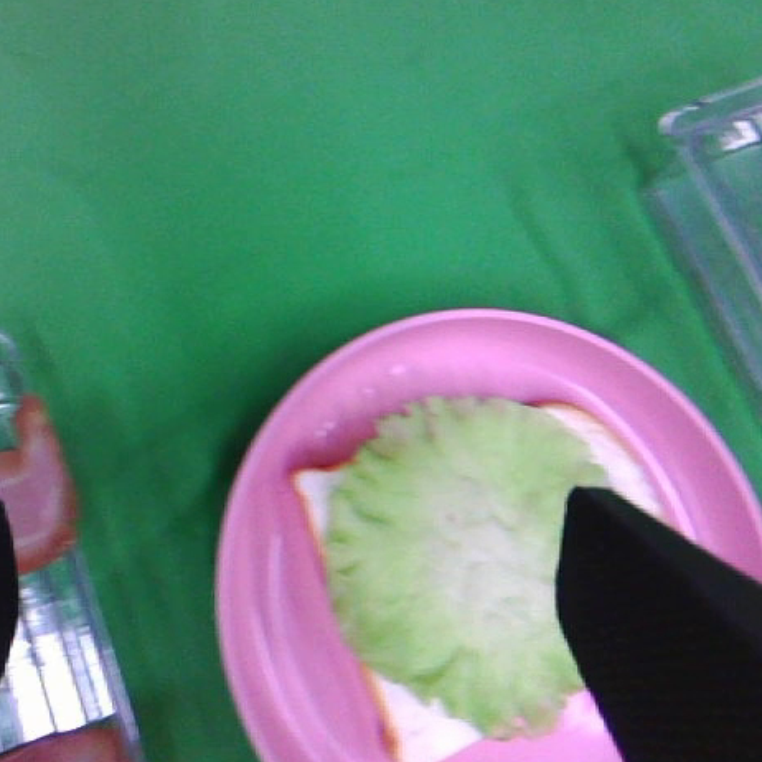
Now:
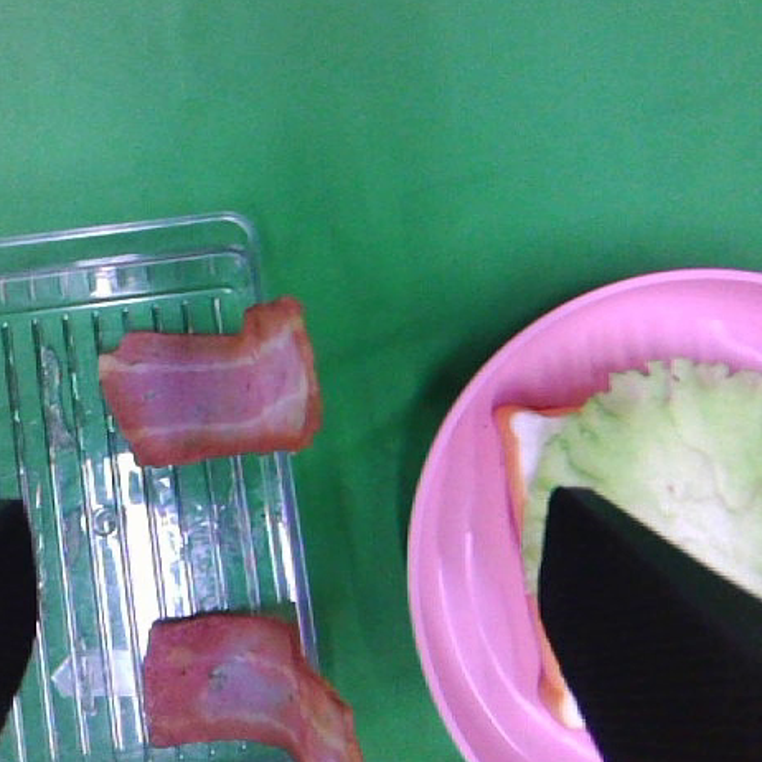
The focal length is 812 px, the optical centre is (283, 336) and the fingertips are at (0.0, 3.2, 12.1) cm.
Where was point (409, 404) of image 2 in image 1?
[206, 484]
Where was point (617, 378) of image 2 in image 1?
[381, 423]
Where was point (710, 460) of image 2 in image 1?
[480, 485]
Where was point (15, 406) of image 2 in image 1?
out of view
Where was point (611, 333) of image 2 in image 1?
[376, 382]
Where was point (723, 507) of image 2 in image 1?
[500, 526]
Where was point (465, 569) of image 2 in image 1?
[285, 638]
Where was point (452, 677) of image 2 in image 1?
[291, 753]
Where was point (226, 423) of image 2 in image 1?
[23, 537]
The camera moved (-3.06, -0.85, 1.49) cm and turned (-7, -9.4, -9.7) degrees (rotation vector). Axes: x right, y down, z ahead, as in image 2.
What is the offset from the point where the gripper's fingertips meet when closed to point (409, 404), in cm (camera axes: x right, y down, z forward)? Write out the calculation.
Same point in image 1: (206, 484)
Lens distortion: small
Corrected for the turn = (206, 484) rotated by (7, 9.4, 9.7) degrees = (324, 380)
Shift in x = 324 - 409 = -85 px
Pixels from centre = 324 - 283 = 41 px
Depth = (focal length * move right - pixels from centre * move ahead) / shift = (812 * (-3.06) - 41 * 1.49) / (-85) = (-2484.72 - 61.09) / (-85) = -2545.81 / (-85) = 30.0 cm
Right of the camera = (x - centre x) * depth / focal length = (409 - 283) * 30.0 / 812 = 4.7 cm
Down from the camera = (y - centre y) * depth / focal length = (404 - 336) * 30.0 / 812 = 2.5 cm
Offset = (right, down, depth) - fingertips = (4.7, 2.5, 30.0) - (0.0, 3.2, 12.1) = (4.7, -0.7, 17.9) cm
Between the fingers? no
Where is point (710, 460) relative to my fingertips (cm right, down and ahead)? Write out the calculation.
Same point in image 1: (480, 485)
Lens distortion: small
Corrected for the turn = (480, 485) rotated by (7, 9.4, 9.7) degrees = (602, 433)
Shift in x = 602 - 710 = -108 px
Pixels from centre = 602 - 283 = 319 px
Depth = (focal length * move right - pixels from centre * move ahead) / shift = (812 * (-3.06) - 319 * 1.49) / (-108) = (-2484.72 - 475.31) / (-108) = -2960.03 / (-108) = 27.4 cm
Right of the camera: about 14.2 cm
Down from the camera: about 4.1 cm
Offset = (right, down, depth) - fingertips = (14.2, 4.1, 27.4) - (0.0, 3.2, 12.1) = (14.2, 0.9, 15.3) cm
Between the fingers? no
